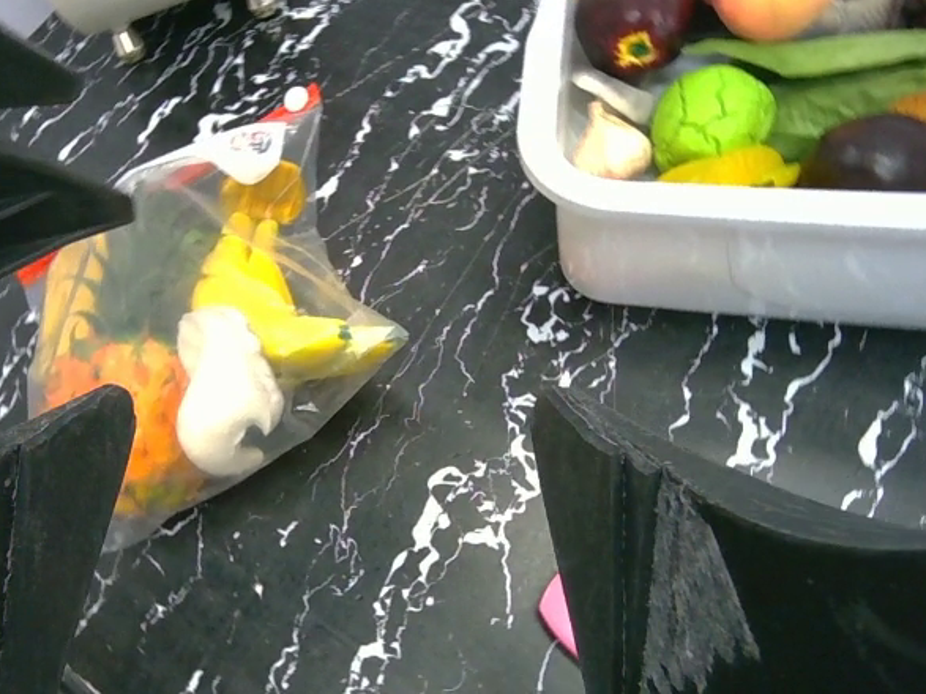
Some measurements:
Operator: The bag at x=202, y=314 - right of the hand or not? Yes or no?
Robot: no
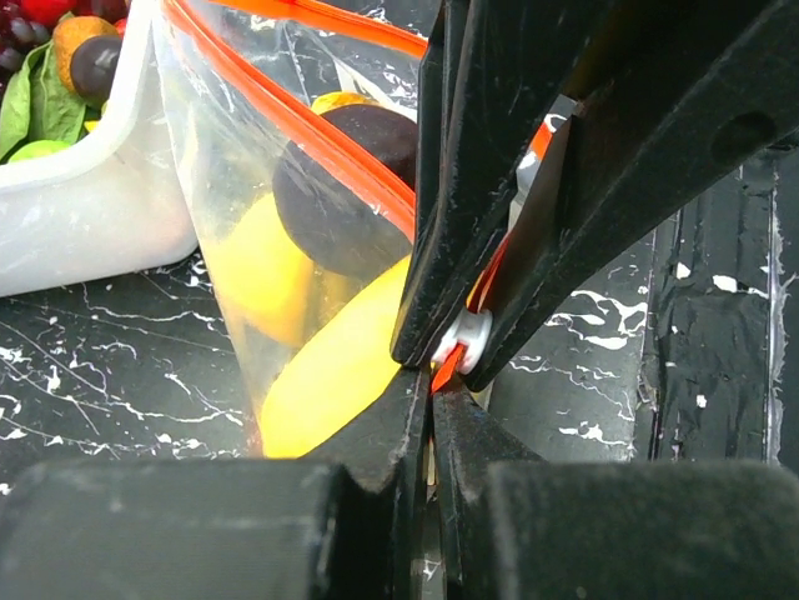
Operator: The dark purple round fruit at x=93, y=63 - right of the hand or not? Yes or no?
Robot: no
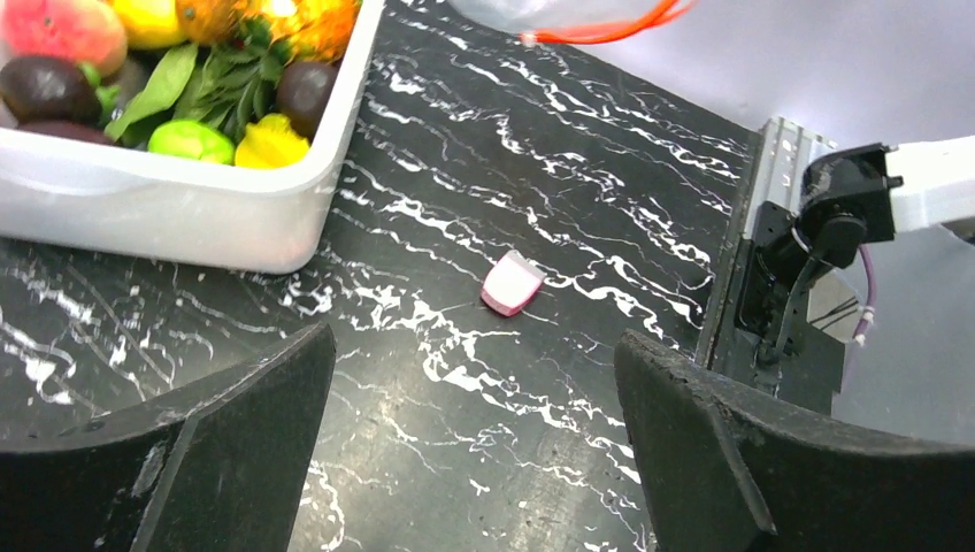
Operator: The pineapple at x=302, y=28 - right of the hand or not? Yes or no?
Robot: no
